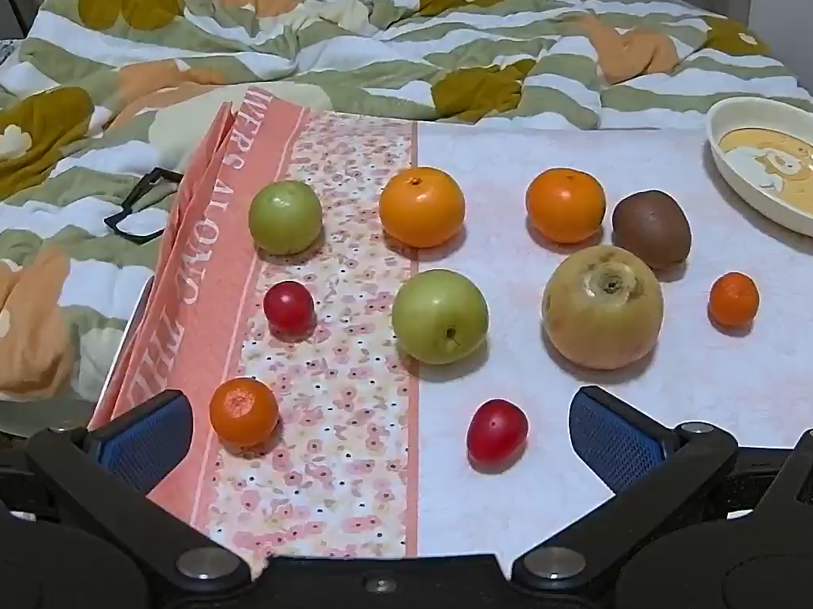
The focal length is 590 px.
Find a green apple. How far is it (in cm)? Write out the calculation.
Location: (441, 316)
Endpoints: (428, 271), (451, 364)
Span in the image = sqrt((451 - 428)^2 + (364 - 271)^2) = 96 px
True span ≈ 5.3 cm
Distance from the camera = focal length * true span / span in the image = 590 * 5.3 / 96 = 32.6 cm
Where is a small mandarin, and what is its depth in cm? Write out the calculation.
Location: (244, 411)
Endpoints: (209, 419), (279, 411)
Span in the image = sqrt((279 - 209)^2 + (419 - 411)^2) = 70 px
True span ≈ 3.7 cm
Distance from the camera = focal length * true span / span in the image = 590 * 3.7 / 70 = 31.2 cm
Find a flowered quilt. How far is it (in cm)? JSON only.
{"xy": [12, 184], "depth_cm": 81.9}
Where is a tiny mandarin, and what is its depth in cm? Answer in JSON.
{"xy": [734, 298], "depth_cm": 32.9}
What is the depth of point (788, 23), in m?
1.109
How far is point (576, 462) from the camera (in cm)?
28.9
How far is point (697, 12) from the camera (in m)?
1.195
